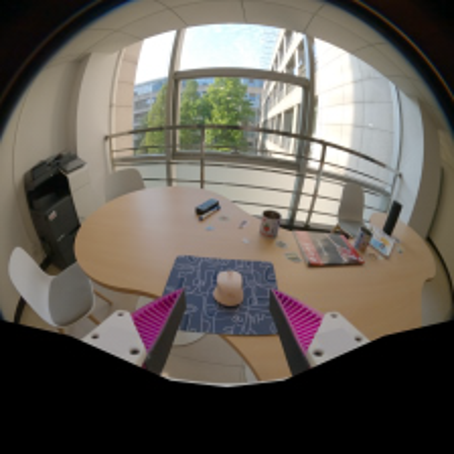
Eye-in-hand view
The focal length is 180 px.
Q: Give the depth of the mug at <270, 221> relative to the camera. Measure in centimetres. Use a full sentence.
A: The distance between the lens and the mug at <270, 221> is 62.8 centimetres.
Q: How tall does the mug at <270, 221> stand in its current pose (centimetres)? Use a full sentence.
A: The mug at <270, 221> stands 8.3 centimetres high.
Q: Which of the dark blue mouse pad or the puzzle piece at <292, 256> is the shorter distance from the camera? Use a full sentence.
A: Depth-wise, of the dark blue mouse pad and the puzzle piece at <292, 256>, the nearer is the dark blue mouse pad.
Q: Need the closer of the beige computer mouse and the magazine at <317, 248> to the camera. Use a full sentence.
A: Between the beige computer mouse and the magazine at <317, 248>, the lens is nearest to the beige computer mouse.
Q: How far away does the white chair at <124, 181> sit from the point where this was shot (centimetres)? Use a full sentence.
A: Seen from the camera, the white chair at <124, 181> lies at a depth of 126.7 centimetres.
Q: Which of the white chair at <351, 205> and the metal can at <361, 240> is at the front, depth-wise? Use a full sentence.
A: Comparing the white chair at <351, 205> with the metal can at <361, 240>, the nearer to the camera is the metal can.
